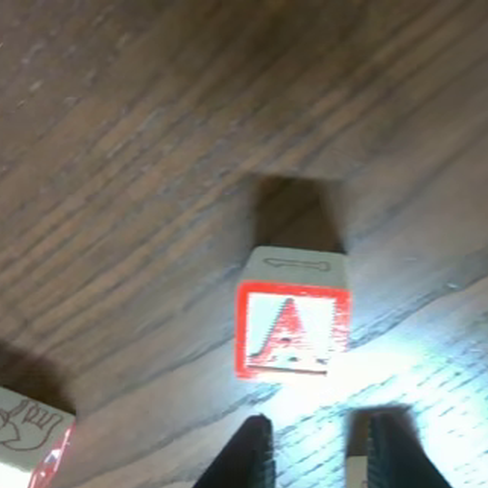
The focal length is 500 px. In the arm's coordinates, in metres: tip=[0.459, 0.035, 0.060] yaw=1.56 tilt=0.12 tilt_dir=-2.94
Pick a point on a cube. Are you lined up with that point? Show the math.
Cube: at (294, 291)
Where the gripper would land: (318, 355)
Error right in the image ≈ -0.006 m
Error up in the image ≈ 0.019 m
Image right, in the arm's axes = (cos(yaw), sin(yaw)) = (cos(1.56), sin(1.56)) = (0.011, 1.000)
Image up, in the arm's axes = (-sin(yaw), cos(yaw)) = (-1.000, 0.011)
Move = error right × image right + error up × image up = -0.006 × (0.011, 1.000) + 0.019 × (-1.000, 0.011) = (-0.019, -0.006) m
Target = tip + move = (0.459, 0.035) + (-0.019, -0.006) = (0.440, 0.029) m
Distance to move = √((-0.019)² + (-0.006)²) = 0.01992 m
Lined up (within 0.02 m)? 0.01992 < 0.02, so yes
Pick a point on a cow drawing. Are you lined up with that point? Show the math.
Cow drawing: at (17, 427)
Where the gripper would land: (318, 355)
Error right in the image ≈ -0.100 m
Error up in the image ≈ -0.037 m
Image right, in the arm's axes = (cos(yaw), sin(yaw)) = (cos(1.56), sin(1.56)) = (0.011, 1.000)
Image up, in the arm's axes = (-sin(yaw), cos(yaw)) = (-1.000, 0.011)
Move = error right × image right + error up × image up = -0.100 × (0.011, 1.000) + (-0.037) × (-1.000, 0.011) = (0.036, -0.100) m
Target = tip + move = (0.459, 0.035) + (0.036, -0.100) = (0.495, -0.065) m
Distance to move = √(0.036² + (-0.100)²) = 0.106 m
Lined up (within 0.02 m)? 0.106 ≥ 0.02, so no
